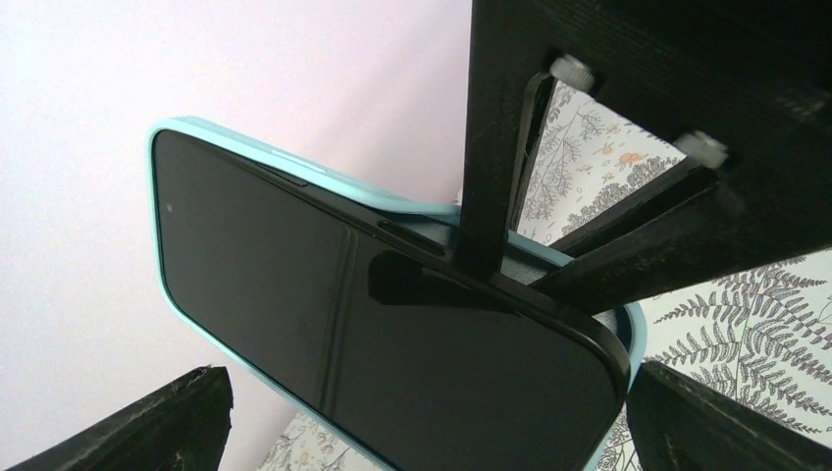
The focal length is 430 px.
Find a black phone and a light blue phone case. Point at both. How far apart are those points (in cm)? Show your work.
Black phone: at (460, 375), depth: about 11.0 cm
Light blue phone case: at (368, 195), depth: about 10.9 cm
Difference across the image: about 5.2 cm
Depth difference = 11.0 - 10.9 = 0.1 cm
Distance = sqrt(difference across the image^2 + depth difference^2) = sqrt(5.2^2 + 0.1^2) = 5.2 cm
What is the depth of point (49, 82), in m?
0.28
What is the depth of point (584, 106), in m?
0.49
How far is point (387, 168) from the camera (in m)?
0.46
